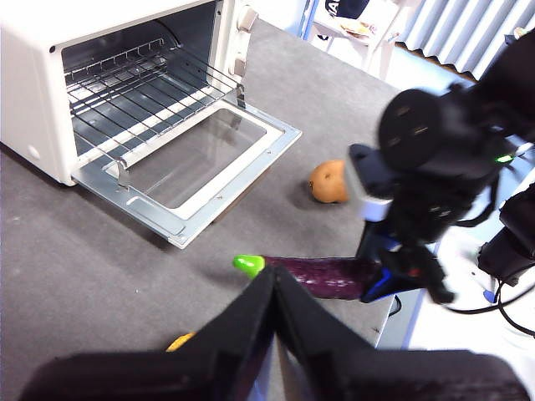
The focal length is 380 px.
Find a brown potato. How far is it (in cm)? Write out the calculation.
Position in the image: (326, 180)
Opposite edges: (325, 161), (329, 202)
Apparent size = sqrt((329 - 325)^2 + (202 - 161)^2) = 41 px
True size: about 6.0 cm
Distance from the camera = focal length * true size / apparent size = 380 * 6.0 / 41 = 55.6 cm
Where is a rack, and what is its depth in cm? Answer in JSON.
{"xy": [136, 79], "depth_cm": 61.8}
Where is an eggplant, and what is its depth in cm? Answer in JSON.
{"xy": [329, 277], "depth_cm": 39.4}
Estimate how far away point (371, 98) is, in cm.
82.1
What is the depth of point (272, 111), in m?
0.70
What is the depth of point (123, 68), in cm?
62.0
